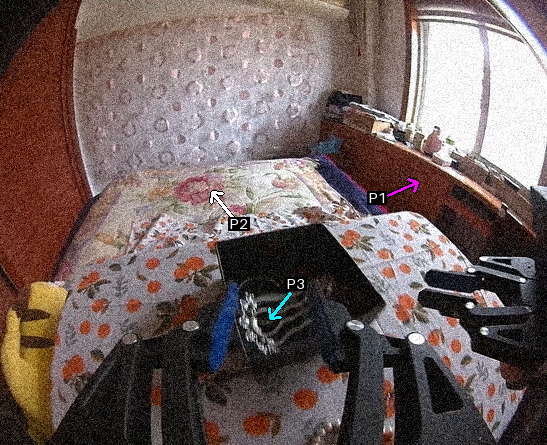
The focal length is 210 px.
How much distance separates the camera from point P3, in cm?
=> 18.6
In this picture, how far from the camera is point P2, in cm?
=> 99.1
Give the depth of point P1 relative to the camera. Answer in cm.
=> 114.4
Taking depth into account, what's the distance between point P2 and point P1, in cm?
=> 128.8
